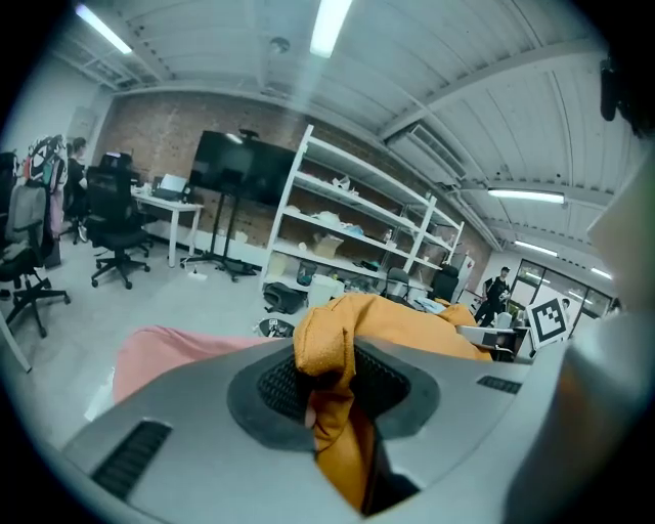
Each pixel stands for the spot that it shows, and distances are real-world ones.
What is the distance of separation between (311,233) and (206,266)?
1.582m

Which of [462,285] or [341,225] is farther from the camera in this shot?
[462,285]

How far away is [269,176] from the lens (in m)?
1.622

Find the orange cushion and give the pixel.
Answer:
[409, 322]

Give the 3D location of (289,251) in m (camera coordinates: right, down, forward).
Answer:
(-0.463, -0.109, 1.746)

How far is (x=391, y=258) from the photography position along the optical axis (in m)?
2.831

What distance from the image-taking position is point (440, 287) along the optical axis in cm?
228.5

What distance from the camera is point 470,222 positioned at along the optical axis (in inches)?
131.68

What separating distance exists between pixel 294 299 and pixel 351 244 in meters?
1.355

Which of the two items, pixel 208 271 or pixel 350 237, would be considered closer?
pixel 208 271

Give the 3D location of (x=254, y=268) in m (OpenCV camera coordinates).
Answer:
(-1.161, 0.124, 2.256)

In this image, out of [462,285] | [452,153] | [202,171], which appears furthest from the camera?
[462,285]

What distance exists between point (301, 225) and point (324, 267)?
76.8 centimetres

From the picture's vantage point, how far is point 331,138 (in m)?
2.019

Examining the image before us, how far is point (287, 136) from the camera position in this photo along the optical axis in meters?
1.861

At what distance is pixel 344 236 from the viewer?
2.492m

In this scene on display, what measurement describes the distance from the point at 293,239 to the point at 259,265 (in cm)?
66.6

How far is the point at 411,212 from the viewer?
2.684 m
